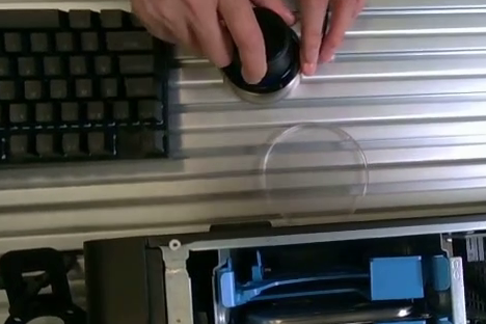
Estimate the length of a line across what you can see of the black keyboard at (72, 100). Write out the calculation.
Physical size ≈ 12.0 cm
Opposite edges: (72, 10), (72, 160)
Apparent size = 160 − 10 = 150 px
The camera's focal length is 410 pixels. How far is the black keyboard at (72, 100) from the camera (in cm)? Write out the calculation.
Depth = focal length × physical size / apparent size = 410 × 12.0 / 150 = 32.8 cm
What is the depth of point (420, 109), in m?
0.38
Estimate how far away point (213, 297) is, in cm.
19.6
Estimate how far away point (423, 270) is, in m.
0.21
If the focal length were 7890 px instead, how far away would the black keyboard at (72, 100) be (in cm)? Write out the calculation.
Depth = focal length × physical size / apparent size = 7890 × 12.0 / 150 = 631.2 cm
